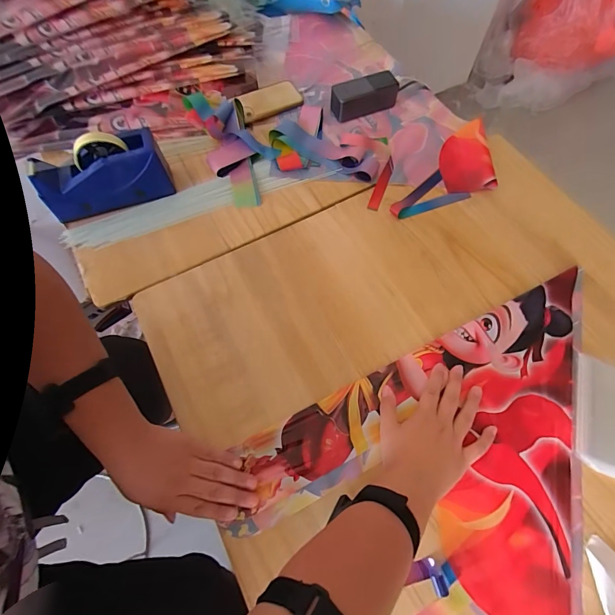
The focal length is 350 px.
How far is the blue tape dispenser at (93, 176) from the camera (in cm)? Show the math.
Edge pixels: (38, 196), (164, 158)
Physical span ≈ 21.7 cm
Span in pixels = √((164 - 38)² + (196 - 158)²) = 132 px
Distance from the camera = focal length · physical span / span in pixels = 350 · 21.7 / 132 = 57.5 cm
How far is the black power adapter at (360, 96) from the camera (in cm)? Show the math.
Edge pixels: (330, 106), (399, 86)
Physical span ≈ 14.9 cm
Span in pixels = √((399 - 330)² + (106 - 86)²) = 72 px
Distance from the camera = focal length · physical span / span in pixels = 350 · 14.9 / 72 = 72.4 cm
